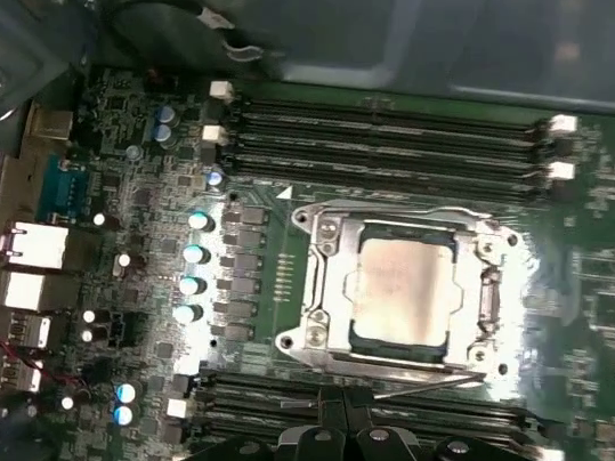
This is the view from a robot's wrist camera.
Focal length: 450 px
I'm wondering how far the cpu at (403,294) is from point (34,77). Reply in plain English. From point (34,77) to the cpu at (403,294) it is 6.5 inches.
Find the distance between the green motherboard at (603,317) and the camera. Reply in plain English. In this image, the depth of the green motherboard at (603,317) is roughly 7.7 inches.
please estimate depth for the cpu at (403,294)
Reply in plain English. The cpu at (403,294) sits 7.6 inches from the camera.
Is point (337,446) farther from the camera than point (96,425)? No.
